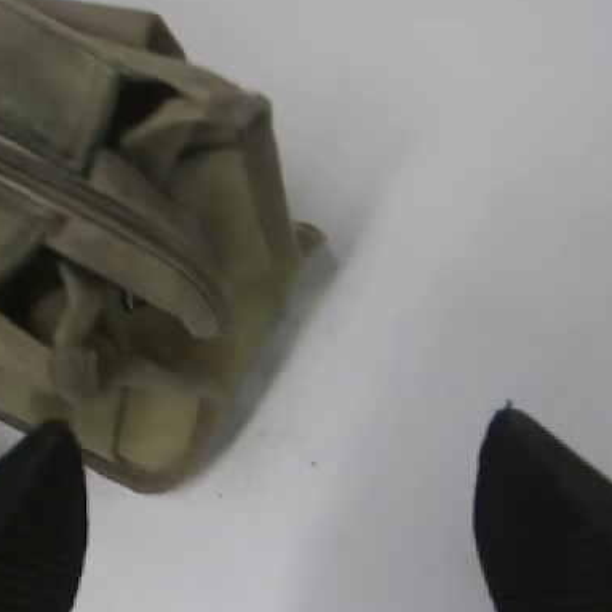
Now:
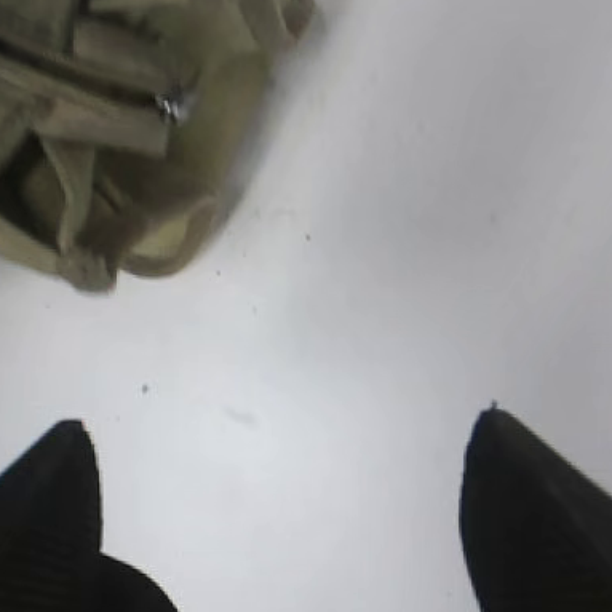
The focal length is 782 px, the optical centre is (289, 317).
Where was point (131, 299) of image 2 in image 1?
[124, 516]
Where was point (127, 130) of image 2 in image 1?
[135, 264]
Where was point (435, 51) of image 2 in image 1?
[441, 294]
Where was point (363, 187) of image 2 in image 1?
[372, 414]
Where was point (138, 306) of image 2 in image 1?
[130, 523]
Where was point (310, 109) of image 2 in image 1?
[322, 339]
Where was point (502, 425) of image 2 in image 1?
on the gripper
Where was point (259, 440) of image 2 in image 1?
out of view
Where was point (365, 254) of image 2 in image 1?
[373, 482]
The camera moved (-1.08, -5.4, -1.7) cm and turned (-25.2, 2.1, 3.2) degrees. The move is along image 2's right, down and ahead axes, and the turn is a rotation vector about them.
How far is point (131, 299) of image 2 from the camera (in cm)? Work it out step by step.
Same point in image 1: (124, 516)
Lens distortion: small
With the camera's turn undone = (124, 516) rotated by (25.2, -2.1, -3.2) degrees = (98, 176)
Parallax in y = 176 - 299 = -123 px
Pixels from centre = 176 - 317 = -141 px
Depth = (focal length · move down - pixels from centre · move ahead) / parallax = (782 · (-5.4) - (-141) · (-1.7)) / (-123) = (-4222.8 - 239.7) / (-123) = -4462.5 / (-123) = 36.3 cm
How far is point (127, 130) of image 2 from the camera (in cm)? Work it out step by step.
Same point in image 1: (135, 264)
Lens distortion: small
With the camera's turn undone = (135, 264) rotated by (25.2, -2.1, -3.2) degrees = (67, -108)
Parallax in y = -108 - 130 = -238 px
Pixels from centre = -108 - 317 = -425 px
Depth = (focal length · move down - pixels from centre · move ahead) / parallax = (782 · (-5.4) - (-425) · (-1.7)) / (-238) = (-4222.8 - 722.5) / (-238) = -4945.3 / (-238) = 20.8 cm
